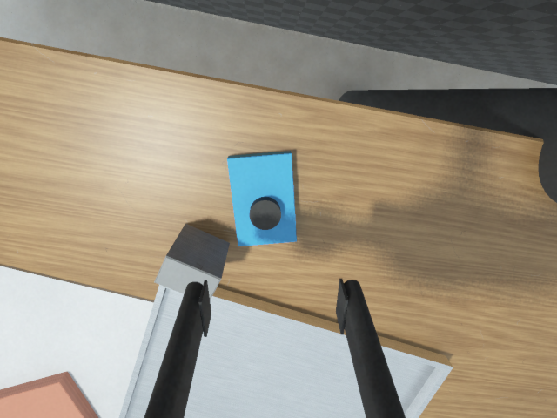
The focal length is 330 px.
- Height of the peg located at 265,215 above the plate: 0.9 cm
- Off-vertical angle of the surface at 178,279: 90°
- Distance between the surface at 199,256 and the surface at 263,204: 5.5 cm
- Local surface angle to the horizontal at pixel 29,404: 0°
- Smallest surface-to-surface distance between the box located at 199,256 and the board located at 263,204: 0.7 cm
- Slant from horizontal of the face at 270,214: 0°
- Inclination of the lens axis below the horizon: 70°
